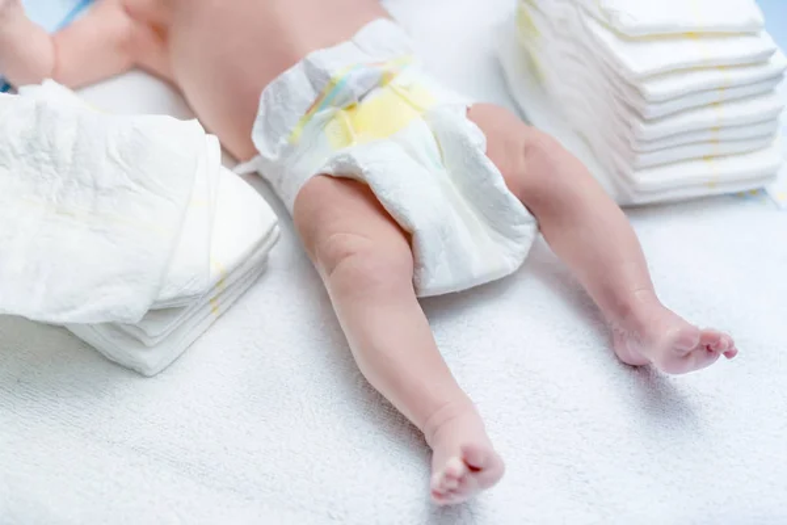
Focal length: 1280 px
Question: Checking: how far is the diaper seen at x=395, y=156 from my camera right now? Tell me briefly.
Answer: The diaper seen at x=395, y=156 is at a depth of 70.8 centimeters.

